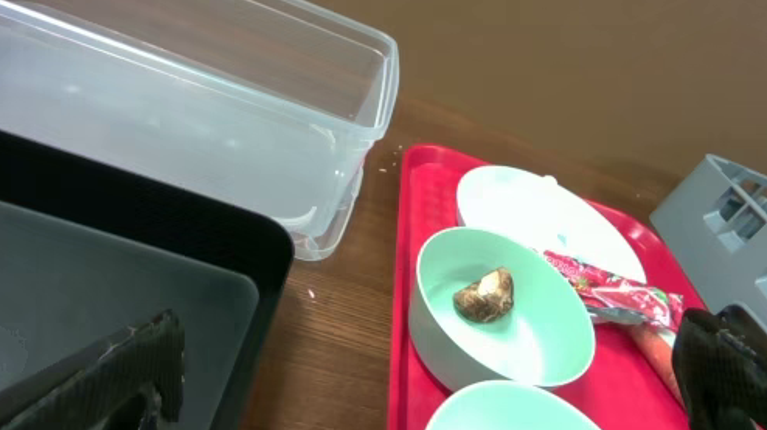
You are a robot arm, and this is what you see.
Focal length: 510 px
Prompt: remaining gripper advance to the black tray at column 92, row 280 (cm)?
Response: approximately 13.2 cm

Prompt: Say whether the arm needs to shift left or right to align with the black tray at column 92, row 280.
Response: left

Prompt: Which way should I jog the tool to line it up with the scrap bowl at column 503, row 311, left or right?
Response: right

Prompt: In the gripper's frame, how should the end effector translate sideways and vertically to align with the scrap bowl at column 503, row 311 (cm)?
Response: 4.7 cm to the right and 16.8 cm down

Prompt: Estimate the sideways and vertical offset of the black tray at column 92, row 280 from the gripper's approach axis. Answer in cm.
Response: 17.6 cm to the left and 9.8 cm down

